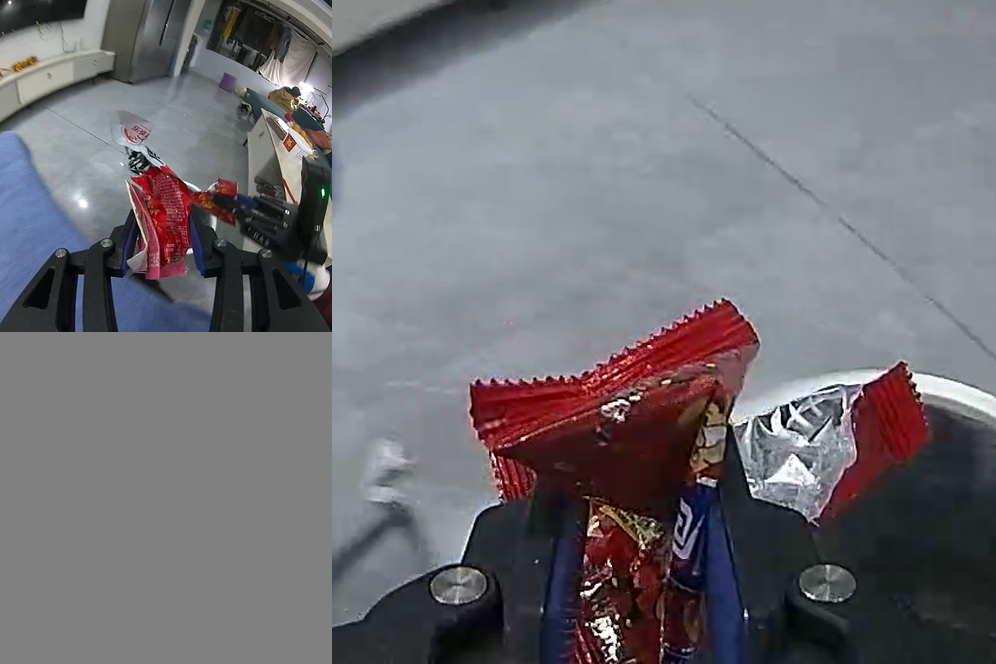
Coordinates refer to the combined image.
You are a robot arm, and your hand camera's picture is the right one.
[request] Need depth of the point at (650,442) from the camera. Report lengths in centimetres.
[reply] About 10.0 centimetres.
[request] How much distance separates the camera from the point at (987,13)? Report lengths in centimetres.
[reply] About 116.0 centimetres.
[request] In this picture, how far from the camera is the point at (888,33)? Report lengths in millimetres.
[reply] About 1158 millimetres.
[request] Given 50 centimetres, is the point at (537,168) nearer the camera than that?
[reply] Nope.
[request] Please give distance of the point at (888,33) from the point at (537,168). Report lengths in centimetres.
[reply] About 65.9 centimetres.
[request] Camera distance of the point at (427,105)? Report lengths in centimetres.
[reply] About 128.7 centimetres.
